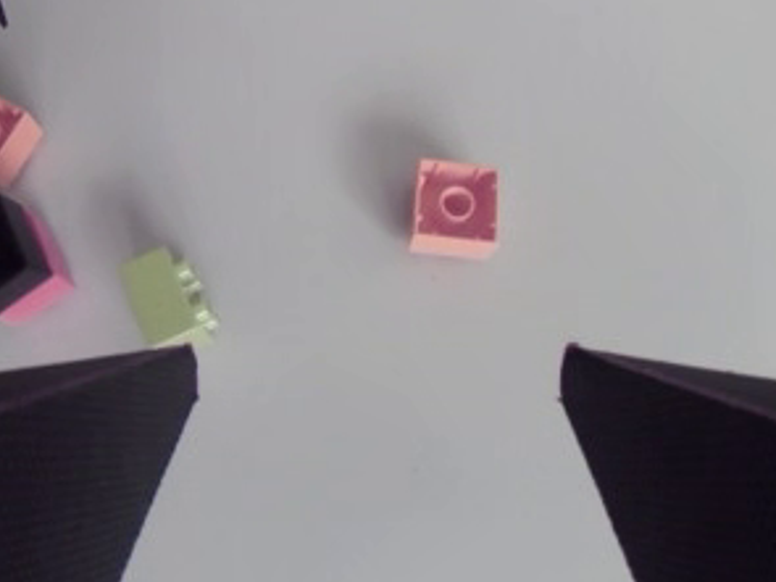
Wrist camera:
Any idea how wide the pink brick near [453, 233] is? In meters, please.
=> 0.031 meters
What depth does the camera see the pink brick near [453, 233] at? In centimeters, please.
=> 21.9 centimeters
